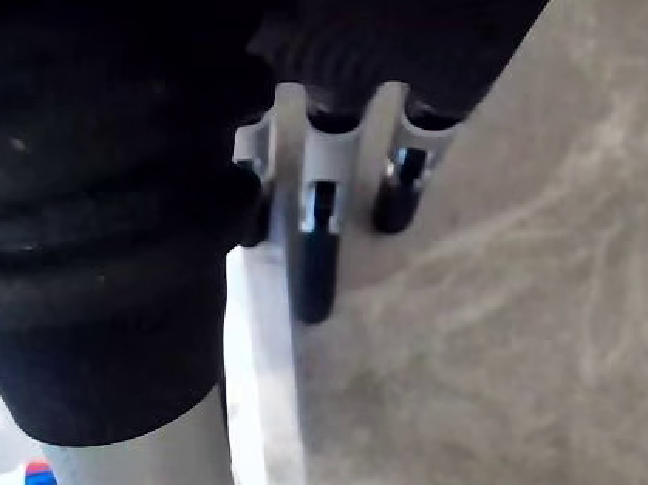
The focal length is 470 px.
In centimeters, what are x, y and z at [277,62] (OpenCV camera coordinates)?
(-0.7, -2.7, 7.4)

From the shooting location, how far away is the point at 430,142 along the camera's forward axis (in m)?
0.141

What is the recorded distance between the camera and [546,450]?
0.751 feet

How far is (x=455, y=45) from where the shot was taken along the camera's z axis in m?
0.078

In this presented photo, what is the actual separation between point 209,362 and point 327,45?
51mm

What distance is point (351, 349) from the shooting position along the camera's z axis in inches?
7.79

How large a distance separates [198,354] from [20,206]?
30 millimetres

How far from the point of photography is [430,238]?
0.687ft

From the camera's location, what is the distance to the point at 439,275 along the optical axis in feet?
0.691

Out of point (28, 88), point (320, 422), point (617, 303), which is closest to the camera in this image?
point (28, 88)

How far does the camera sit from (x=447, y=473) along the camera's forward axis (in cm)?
21.1

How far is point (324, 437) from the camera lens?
19.3 cm

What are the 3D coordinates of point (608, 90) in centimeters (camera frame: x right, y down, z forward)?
(13.9, -7.3, 24.0)

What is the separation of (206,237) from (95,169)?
0.016m

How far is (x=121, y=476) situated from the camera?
2.66 inches

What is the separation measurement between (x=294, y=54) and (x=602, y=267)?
0.224 metres

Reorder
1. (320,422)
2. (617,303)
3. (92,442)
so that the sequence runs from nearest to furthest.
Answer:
(92,442) < (320,422) < (617,303)

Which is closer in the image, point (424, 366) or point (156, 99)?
point (156, 99)

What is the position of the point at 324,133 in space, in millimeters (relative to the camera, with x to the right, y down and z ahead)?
(0, -31, 136)

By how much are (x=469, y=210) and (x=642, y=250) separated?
10.6cm

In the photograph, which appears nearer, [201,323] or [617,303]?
[201,323]

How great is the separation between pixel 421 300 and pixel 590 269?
0.309 ft
